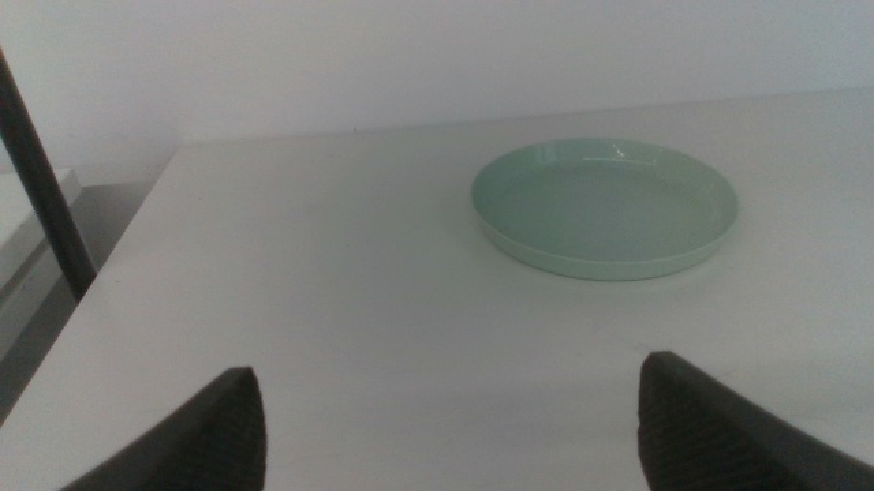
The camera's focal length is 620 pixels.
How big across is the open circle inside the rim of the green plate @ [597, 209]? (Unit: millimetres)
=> 182
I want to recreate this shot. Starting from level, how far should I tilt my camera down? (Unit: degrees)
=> 32
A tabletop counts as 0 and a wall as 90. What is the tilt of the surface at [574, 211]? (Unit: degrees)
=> 0
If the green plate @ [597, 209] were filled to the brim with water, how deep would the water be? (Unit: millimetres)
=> 15
